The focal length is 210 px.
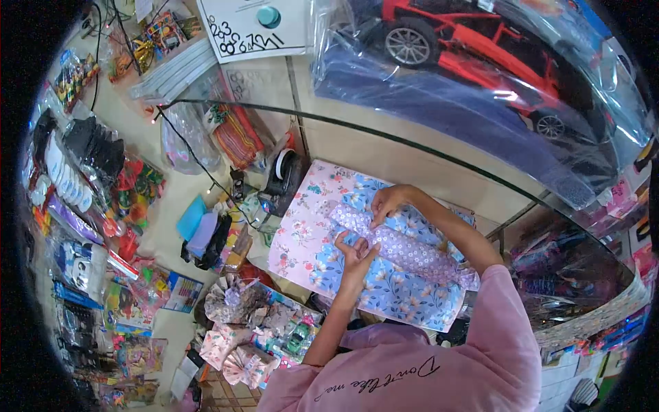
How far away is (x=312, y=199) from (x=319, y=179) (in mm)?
65

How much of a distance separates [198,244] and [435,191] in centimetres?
108.3

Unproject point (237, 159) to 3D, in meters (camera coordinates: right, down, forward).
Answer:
(-0.300, -0.128, 0.537)

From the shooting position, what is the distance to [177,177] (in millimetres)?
688

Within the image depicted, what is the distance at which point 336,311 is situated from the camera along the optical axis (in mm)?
368

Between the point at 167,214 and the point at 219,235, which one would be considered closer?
the point at 167,214

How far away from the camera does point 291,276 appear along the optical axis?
500mm

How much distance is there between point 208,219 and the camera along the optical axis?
95.3cm

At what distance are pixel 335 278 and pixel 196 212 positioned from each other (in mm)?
913

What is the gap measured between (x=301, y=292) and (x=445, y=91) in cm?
105.3

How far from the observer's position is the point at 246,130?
42.9 cm

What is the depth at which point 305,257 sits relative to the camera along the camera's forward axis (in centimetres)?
49.3

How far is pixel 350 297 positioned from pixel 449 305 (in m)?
0.263

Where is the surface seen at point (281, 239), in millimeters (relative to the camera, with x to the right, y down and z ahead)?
(-156, 88, 508)

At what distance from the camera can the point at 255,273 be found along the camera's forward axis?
98.6cm

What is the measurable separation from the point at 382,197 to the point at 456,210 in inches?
9.02

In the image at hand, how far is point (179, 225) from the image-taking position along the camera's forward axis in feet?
2.729

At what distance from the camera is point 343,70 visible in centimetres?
10.9

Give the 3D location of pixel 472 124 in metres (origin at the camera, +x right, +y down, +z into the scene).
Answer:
(0.075, -0.047, 0.100)

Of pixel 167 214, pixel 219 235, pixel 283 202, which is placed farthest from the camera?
pixel 219 235

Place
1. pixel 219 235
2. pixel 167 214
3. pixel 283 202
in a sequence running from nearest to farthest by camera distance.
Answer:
pixel 283 202 → pixel 167 214 → pixel 219 235

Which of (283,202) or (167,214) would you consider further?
(167,214)
